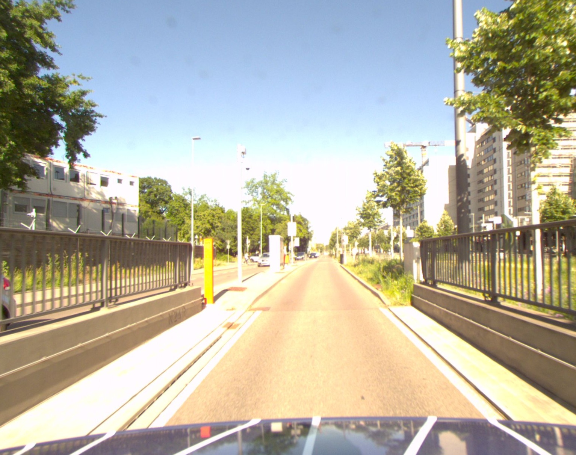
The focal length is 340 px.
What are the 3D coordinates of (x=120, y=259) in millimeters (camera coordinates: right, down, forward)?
(-2470, 490, 5364)

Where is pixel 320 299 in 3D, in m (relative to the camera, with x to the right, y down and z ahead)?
(1.02, 2.14, 9.98)

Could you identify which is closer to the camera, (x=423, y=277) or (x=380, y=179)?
(x=423, y=277)

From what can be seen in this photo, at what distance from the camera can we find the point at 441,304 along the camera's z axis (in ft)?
18.8

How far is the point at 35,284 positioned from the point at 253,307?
5.86 m

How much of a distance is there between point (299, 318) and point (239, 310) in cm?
163

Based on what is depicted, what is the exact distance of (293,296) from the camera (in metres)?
11.1

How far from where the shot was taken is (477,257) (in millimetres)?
4852

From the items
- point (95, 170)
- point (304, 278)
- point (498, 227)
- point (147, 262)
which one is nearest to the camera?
point (147, 262)

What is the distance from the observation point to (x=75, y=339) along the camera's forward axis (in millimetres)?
4024

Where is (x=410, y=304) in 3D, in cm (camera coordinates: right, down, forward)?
(289, 179, 763)

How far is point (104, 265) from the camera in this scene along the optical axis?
4.97 meters

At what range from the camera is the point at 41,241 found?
14932mm

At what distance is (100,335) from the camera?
443cm

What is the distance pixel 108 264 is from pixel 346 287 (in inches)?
358

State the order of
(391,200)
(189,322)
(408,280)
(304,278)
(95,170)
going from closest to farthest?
1. (189,322)
2. (408,280)
3. (391,200)
4. (304,278)
5. (95,170)

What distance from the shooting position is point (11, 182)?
18017mm

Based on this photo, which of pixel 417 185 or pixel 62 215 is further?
pixel 62 215

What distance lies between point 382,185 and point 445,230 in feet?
113

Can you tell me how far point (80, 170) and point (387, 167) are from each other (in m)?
25.9

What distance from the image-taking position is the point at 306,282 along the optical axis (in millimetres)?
15057

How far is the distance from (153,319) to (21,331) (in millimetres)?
2326

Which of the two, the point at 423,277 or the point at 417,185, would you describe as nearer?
the point at 423,277
